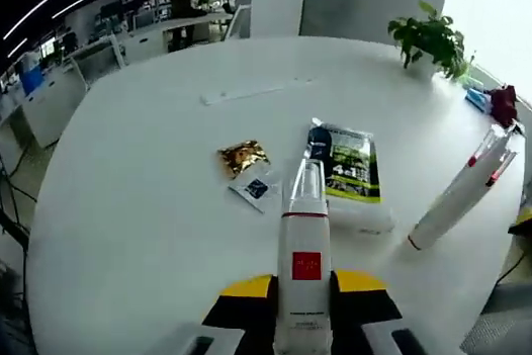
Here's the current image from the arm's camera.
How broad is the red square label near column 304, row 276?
around 0.6 in

